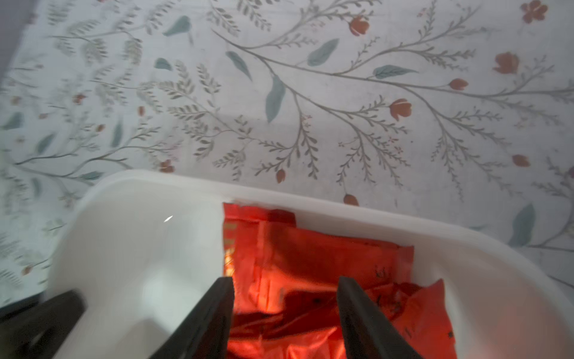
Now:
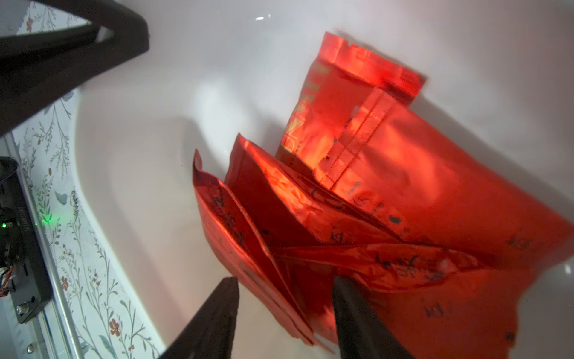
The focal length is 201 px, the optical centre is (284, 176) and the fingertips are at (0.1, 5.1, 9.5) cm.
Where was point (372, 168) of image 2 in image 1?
[284, 272]
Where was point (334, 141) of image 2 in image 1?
[254, 266]
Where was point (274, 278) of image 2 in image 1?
out of view
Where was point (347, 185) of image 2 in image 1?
[276, 293]
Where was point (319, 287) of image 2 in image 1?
out of view
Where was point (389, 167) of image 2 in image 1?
[295, 265]
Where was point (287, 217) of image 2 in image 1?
out of view
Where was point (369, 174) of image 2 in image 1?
[284, 277]
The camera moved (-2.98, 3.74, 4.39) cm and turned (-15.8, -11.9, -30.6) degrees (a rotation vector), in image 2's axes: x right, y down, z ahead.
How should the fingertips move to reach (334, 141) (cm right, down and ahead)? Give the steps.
Match in image 1: (254, 266)
Lens distortion: small, but non-square pixels can throw off triangulation
Estimated depth ≈ 10.5 cm
Right of the camera = (x - centre x) · depth / focal length = (334 - 284) · 10.5 / 201 = 2.6 cm
Down from the camera = (y - centre y) · depth / focal length = (141 - 176) · 10.5 / 201 = -1.8 cm
From the fingertips = (right, down, depth) - fingertips = (2.6, -1.8, 10.5) - (0.1, 5.1, 9.5) = (2.5, -6.9, 1.0) cm
Would closing now pinch that exact spot? no
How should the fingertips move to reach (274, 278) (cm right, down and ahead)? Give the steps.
Match in image 1: out of view, so can't triangulate
Estimated depth ≈ 9.3 cm
Right of the camera ≈ -0.5 cm
Down from the camera ≈ 4.4 cm
From the fingertips = (right, down, depth) - fingertips = (-0.5, 4.4, 9.3) - (0.1, 5.1, 9.5) = (-0.6, -0.7, -0.2) cm
Would closing now pinch that exact spot? yes
